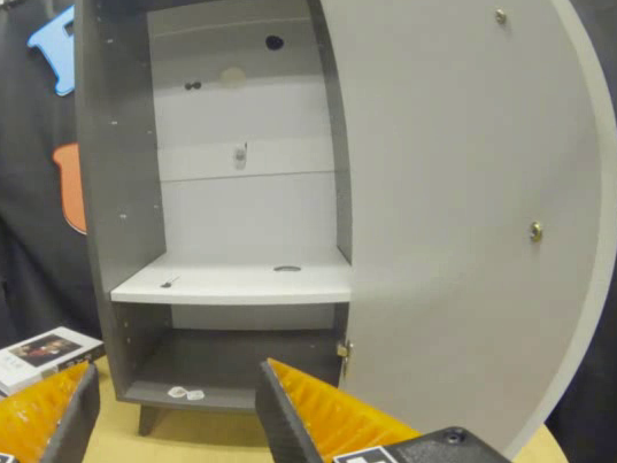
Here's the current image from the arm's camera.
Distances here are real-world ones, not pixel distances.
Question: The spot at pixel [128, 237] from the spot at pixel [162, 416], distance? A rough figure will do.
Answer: 0.38m

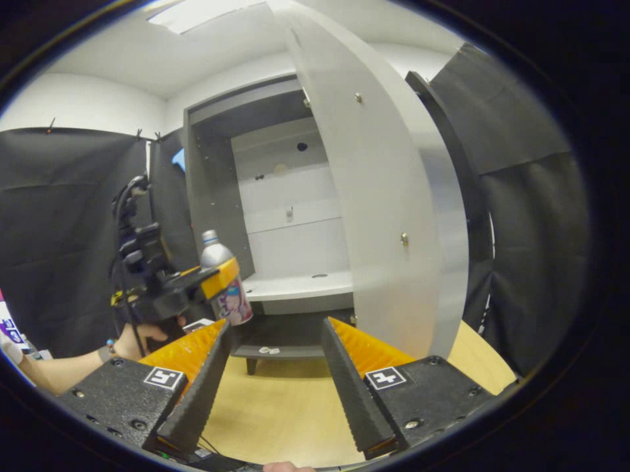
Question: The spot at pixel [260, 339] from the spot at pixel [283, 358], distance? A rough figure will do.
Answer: 0.13m

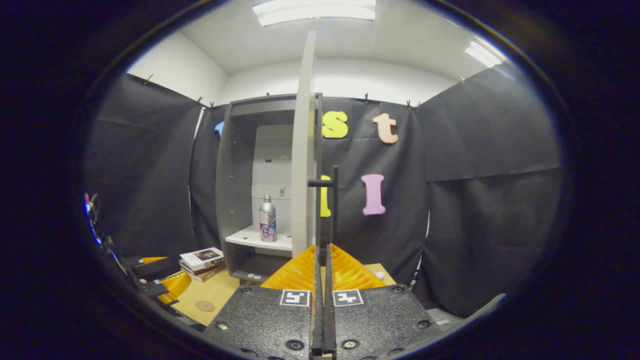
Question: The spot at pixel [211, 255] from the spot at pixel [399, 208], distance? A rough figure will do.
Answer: 1.21m

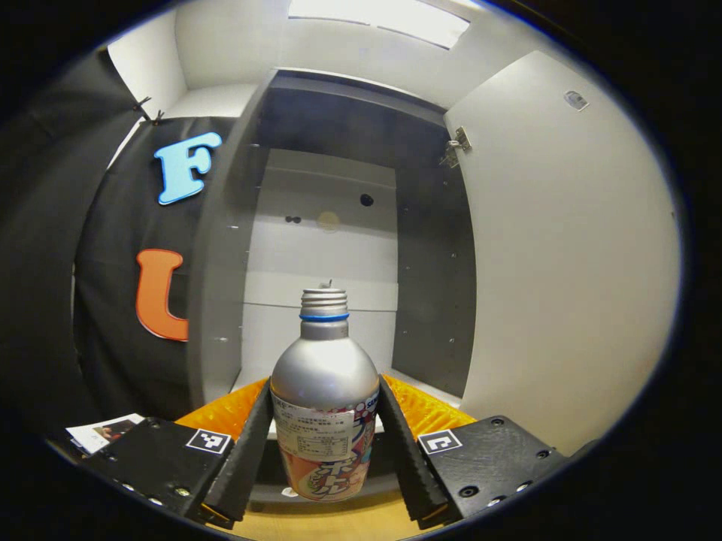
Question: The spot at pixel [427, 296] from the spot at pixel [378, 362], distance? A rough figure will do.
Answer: 0.21m

